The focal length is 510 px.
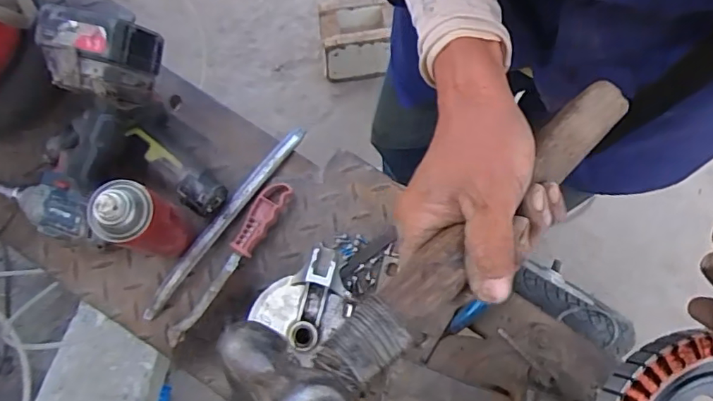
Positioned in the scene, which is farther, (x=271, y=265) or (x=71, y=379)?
(x=71, y=379)

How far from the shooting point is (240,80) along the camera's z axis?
5.147 ft

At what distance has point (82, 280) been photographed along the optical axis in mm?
617

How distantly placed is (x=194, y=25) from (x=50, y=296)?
887 mm

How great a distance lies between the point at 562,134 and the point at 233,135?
1.445 feet

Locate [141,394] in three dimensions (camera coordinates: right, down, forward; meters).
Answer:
(-0.458, 0.412, 1.080)

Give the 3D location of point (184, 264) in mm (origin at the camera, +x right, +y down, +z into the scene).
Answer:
(-202, 75, 600)

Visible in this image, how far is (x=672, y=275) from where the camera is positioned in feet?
4.677

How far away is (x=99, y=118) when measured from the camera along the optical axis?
0.564m

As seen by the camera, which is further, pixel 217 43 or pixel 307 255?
pixel 217 43

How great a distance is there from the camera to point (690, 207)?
1478 mm

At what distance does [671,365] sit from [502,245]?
0.634 ft

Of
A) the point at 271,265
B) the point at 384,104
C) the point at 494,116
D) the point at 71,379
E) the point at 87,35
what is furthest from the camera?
the point at 71,379

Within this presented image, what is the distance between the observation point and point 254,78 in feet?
5.202

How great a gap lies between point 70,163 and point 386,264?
1.251 feet

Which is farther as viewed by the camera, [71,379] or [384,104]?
[71,379]

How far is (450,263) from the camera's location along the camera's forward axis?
0.939ft

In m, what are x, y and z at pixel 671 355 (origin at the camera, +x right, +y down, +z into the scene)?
(0.223, 0.110, 0.363)

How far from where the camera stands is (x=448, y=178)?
0.953 ft

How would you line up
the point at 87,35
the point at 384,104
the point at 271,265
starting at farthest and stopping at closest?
the point at 384,104, the point at 271,265, the point at 87,35

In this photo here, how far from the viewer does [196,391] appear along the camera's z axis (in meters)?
1.306

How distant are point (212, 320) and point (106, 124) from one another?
247 mm

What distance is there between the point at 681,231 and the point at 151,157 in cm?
145.4
